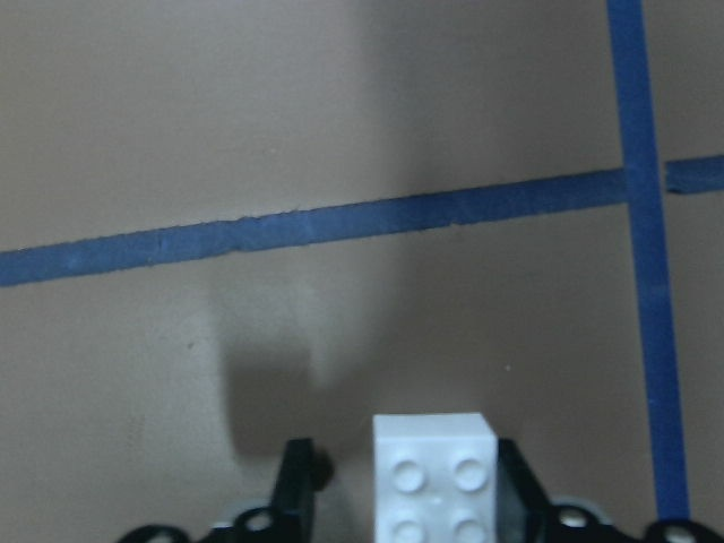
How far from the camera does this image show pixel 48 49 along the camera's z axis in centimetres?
15.5

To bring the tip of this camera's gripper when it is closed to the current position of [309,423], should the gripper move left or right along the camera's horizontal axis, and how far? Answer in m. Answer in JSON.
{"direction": "left", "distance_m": 0.030}

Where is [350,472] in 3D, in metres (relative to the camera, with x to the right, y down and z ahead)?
(-0.005, 0.063, 0.164)

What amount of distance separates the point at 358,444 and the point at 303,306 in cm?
4.7

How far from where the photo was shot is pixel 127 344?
161 mm

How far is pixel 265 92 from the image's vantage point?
15.6 centimetres

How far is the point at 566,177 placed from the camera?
6.22 inches

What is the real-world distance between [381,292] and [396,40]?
7.6 centimetres

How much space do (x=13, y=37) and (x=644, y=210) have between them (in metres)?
0.197

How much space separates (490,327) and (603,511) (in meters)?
0.069

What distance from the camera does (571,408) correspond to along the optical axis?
163 mm

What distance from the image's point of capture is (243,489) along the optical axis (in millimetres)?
164

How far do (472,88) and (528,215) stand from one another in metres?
0.042

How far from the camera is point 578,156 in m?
0.158

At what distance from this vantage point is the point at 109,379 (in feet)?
0.532

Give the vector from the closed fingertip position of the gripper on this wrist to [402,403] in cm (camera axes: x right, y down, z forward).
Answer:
(-0.1, -1.7, 0.2)

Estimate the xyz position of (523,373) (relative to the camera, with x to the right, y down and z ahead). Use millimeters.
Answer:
(48, 32, 162)

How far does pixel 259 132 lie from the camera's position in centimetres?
15.7

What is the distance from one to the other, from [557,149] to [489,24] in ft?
0.139

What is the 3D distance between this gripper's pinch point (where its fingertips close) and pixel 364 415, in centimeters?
1.8

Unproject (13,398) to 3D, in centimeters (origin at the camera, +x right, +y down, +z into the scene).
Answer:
(-11.0, 4.0, 16.2)
